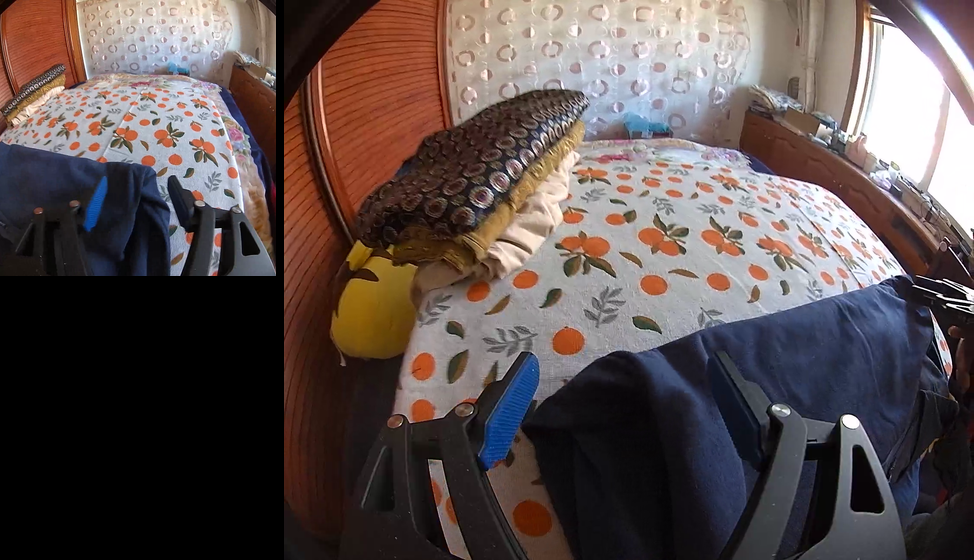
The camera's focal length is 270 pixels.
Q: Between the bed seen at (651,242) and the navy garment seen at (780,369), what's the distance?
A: From the bed seen at (651,242) to the navy garment seen at (780,369) it is 6.3 inches.
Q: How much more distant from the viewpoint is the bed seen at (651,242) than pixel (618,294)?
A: From the viewpoint, the bed seen at (651,242) is farther than pixel (618,294) by approximately 1.8 inches.
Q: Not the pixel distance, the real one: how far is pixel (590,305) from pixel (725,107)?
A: A straight line from pixel (590,305) to pixel (725,107) would be 88.6 inches long.
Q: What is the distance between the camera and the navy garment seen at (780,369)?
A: The camera sees the navy garment seen at (780,369) at a depth of 5.8 inches.
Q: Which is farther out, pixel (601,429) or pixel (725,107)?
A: Looking at pixel (601,429) and pixel (725,107), the one further back is pixel (725,107).
